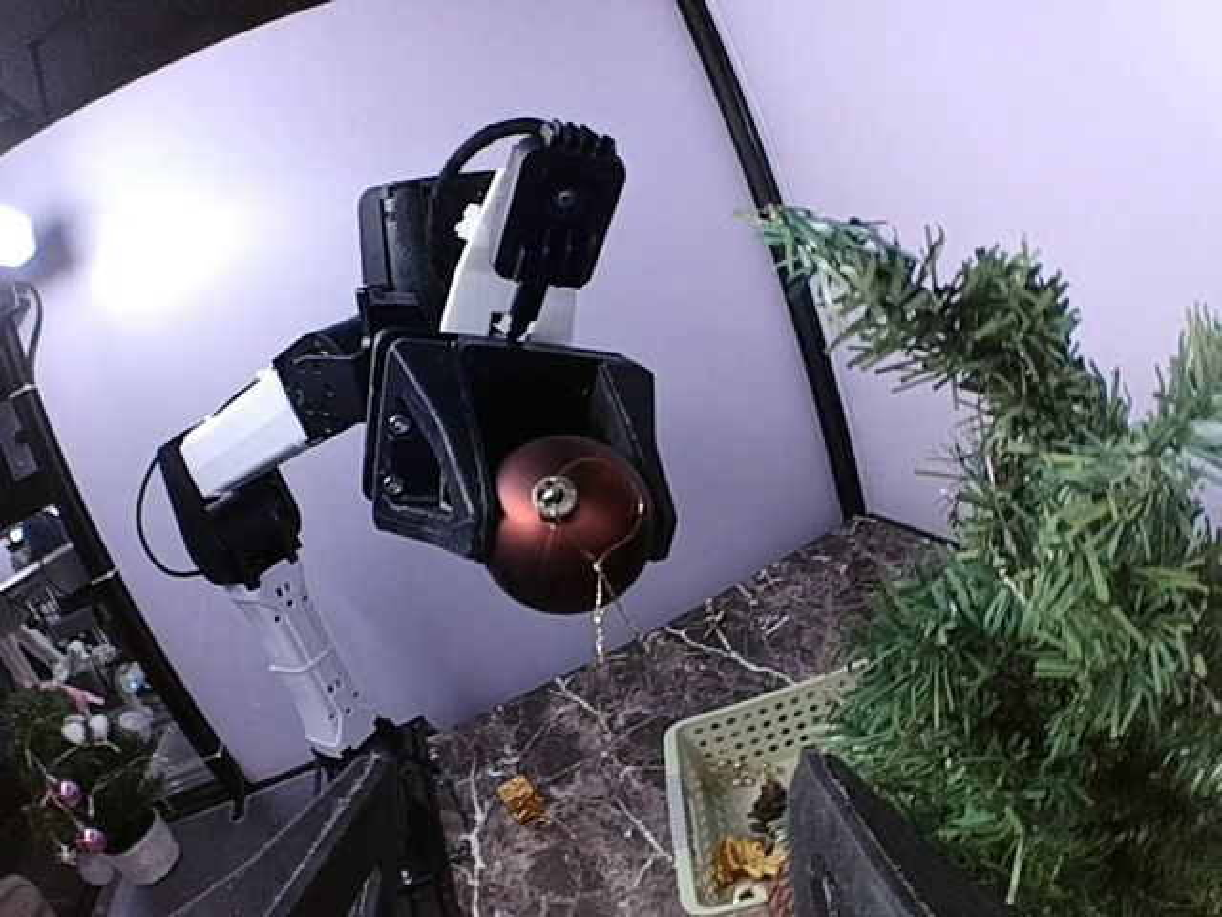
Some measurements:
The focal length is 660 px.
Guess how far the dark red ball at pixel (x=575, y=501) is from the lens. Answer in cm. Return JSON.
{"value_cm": 15.6}
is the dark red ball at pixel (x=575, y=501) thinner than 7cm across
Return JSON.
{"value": true}
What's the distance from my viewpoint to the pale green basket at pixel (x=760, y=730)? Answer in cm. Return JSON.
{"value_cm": 53.6}
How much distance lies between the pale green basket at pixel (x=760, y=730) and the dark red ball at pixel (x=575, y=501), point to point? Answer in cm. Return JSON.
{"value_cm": 47.0}
